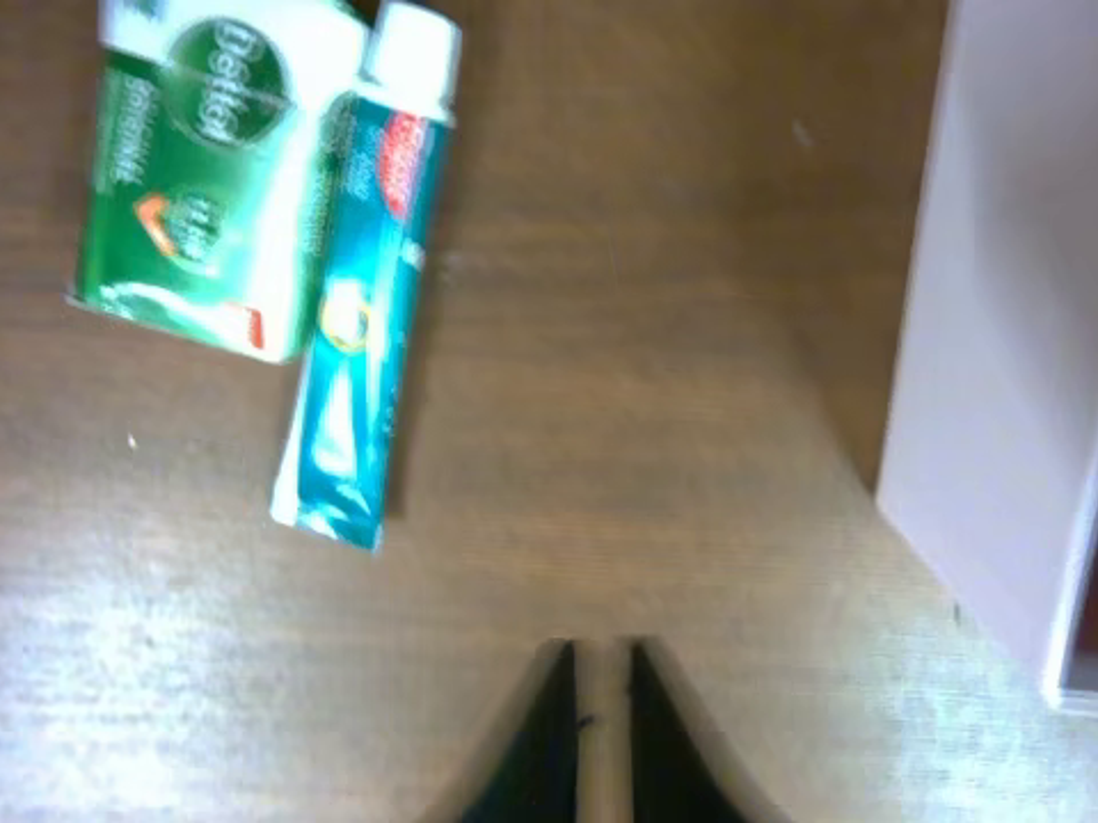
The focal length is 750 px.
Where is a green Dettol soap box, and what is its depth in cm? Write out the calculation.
Location: (229, 69)
Opposite edges: (96, 161), (335, 184)
Size in the image = sqrt((335 - 96)^2 + (184 - 161)^2) = 240 px
True size ≈ 5.4 cm
Distance from the camera = focal length * true size / size in the image = 750 * 5.4 / 240 = 16.9 cm
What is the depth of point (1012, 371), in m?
0.150
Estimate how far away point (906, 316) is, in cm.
21.0
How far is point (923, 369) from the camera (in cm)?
19.7
